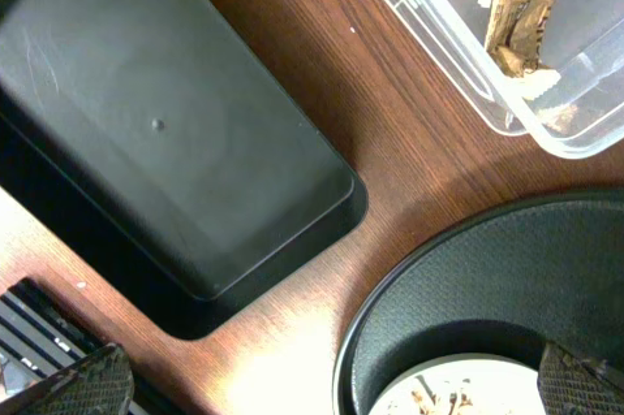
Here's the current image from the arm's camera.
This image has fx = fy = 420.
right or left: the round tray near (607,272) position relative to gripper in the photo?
right
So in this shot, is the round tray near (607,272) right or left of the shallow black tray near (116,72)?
right
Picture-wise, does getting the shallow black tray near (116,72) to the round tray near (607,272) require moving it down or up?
down
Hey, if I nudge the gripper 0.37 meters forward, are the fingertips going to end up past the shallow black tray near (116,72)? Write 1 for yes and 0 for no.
1
